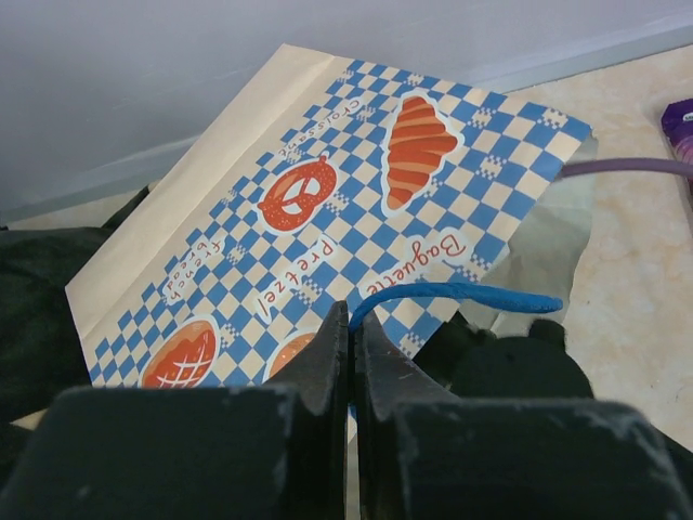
### distance camera the spot at pixel [70, 121]
0.440 m

### Not the pixel distance, the real one: how far is the spot at pixel [90, 246] from the spot at pixel [603, 264]?
0.488 m

### So how far away from us is the spot at pixel [90, 246] in this picture?
0.388 m

